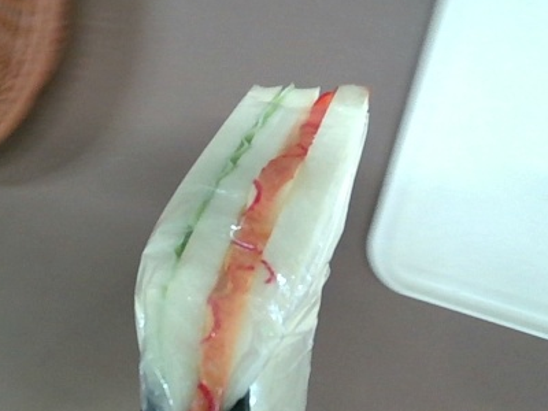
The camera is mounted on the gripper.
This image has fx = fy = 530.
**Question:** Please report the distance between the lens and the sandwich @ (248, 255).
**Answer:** Roughly 0.139 metres

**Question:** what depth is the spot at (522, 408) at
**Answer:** Roughly 0.369 metres

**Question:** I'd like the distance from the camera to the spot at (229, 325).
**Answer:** Roughly 0.128 metres

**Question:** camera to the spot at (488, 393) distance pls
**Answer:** Roughly 0.373 metres

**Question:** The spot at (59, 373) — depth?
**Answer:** Roughly 0.474 metres

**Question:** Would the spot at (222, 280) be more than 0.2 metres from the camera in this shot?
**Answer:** No

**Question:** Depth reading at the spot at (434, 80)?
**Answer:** Roughly 0.340 metres

